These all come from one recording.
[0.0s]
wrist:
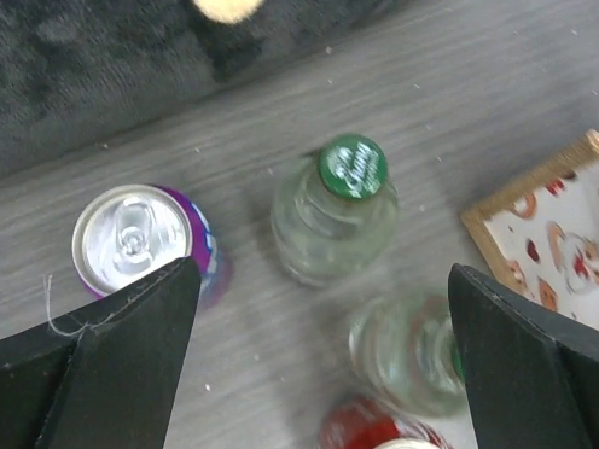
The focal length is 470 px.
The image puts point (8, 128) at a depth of 230 mm.
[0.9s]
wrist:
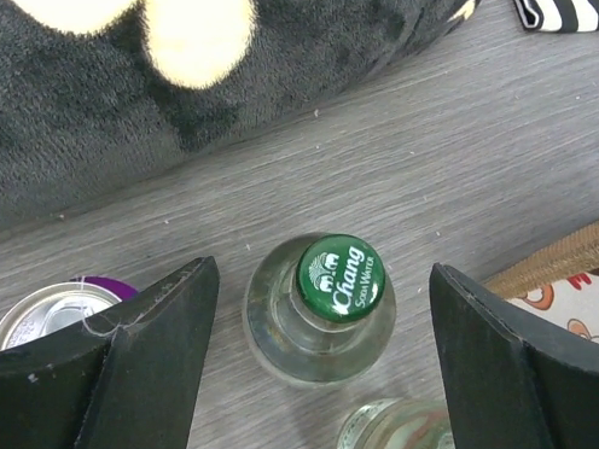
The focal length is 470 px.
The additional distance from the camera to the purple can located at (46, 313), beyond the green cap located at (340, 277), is 45 mm.
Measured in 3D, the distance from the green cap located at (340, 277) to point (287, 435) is 178 mm.
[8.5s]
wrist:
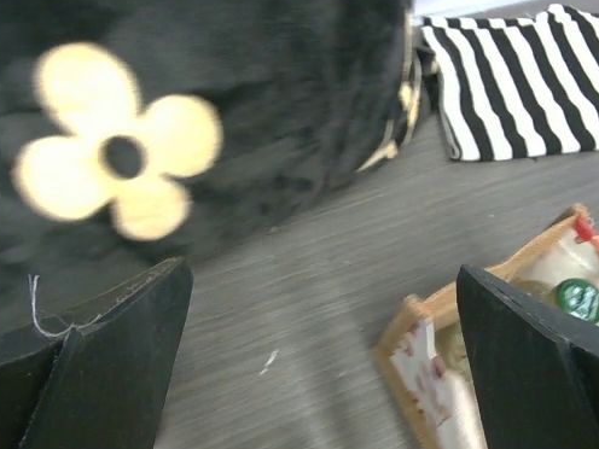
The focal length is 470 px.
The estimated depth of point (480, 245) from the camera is 444 mm.
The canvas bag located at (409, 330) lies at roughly 288 mm from the camera.
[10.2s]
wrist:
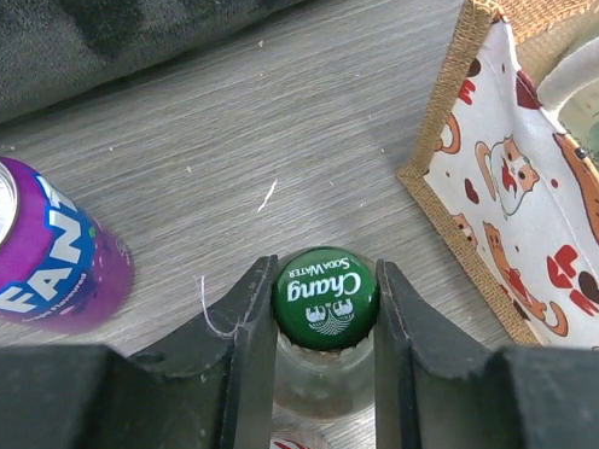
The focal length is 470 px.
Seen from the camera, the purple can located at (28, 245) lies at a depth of 192 mm.
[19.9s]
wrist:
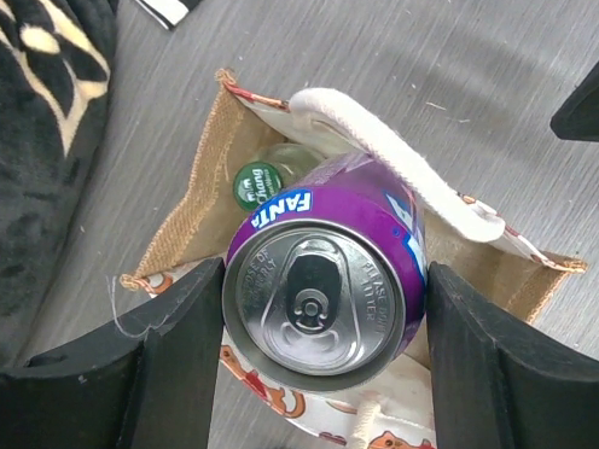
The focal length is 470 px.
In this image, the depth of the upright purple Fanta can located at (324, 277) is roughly 128 mm.
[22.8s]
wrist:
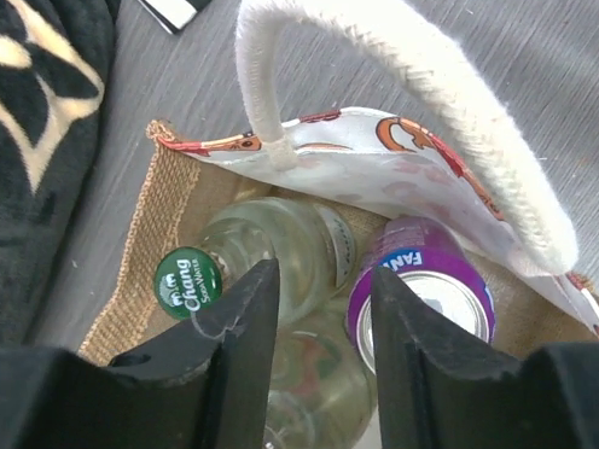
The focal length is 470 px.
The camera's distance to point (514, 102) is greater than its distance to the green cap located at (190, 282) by 118 mm.
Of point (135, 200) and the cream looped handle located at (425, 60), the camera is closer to the cream looped handle located at (425, 60).
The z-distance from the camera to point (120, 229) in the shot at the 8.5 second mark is 289 mm.
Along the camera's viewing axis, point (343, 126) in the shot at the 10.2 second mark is 325 mm out.
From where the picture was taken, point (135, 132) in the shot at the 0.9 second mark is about 202 mm away.
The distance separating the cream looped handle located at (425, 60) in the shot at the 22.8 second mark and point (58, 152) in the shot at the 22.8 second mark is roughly 298 mm.
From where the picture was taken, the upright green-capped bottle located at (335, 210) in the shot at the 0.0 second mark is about 193 mm away.
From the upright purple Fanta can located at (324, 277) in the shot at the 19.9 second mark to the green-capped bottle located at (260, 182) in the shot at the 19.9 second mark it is 122 mm.
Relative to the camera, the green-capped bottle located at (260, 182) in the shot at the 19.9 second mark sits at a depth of 242 mm.
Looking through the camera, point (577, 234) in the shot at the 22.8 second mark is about 275 mm away.
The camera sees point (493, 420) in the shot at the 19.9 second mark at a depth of 81 mm.
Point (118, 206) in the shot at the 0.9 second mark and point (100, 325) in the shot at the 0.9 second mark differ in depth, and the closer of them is point (100, 325) in the shot at the 0.9 second mark.
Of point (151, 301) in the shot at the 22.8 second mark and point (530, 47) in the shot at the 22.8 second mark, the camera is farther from point (530, 47) in the shot at the 22.8 second mark.
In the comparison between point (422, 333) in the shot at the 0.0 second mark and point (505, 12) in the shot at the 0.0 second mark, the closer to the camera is point (422, 333) in the shot at the 0.0 second mark.
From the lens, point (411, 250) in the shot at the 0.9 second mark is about 318 mm away.
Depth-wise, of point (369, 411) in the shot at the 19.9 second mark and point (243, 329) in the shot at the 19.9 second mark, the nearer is point (243, 329) in the shot at the 19.9 second mark.
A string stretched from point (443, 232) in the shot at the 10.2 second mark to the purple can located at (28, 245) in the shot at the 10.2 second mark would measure 217 mm.
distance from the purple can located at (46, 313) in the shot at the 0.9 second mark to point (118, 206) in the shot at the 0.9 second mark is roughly 143 mm
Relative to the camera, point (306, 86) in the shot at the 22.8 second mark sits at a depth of 327 mm.
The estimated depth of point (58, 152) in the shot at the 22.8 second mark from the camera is 313 mm.
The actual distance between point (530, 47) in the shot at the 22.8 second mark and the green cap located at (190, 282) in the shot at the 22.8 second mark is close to 249 mm.
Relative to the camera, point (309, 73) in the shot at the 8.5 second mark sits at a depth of 282 mm.
